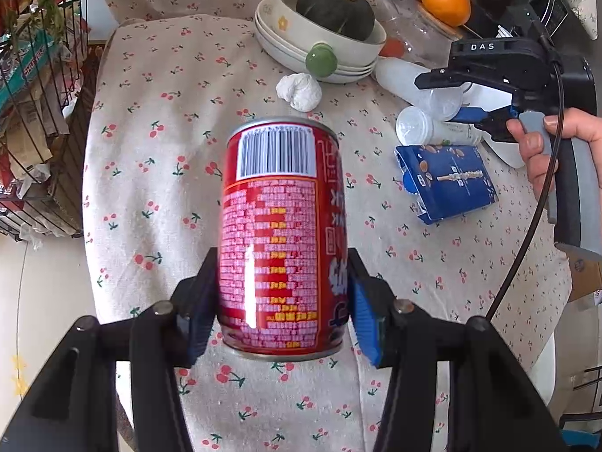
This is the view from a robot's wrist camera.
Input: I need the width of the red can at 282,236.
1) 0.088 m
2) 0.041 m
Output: 2) 0.041 m
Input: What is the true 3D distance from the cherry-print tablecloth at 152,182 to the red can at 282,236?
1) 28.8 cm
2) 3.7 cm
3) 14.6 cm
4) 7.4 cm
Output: 3) 14.6 cm
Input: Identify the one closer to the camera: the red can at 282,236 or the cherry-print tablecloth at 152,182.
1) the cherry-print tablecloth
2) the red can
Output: 2) the red can
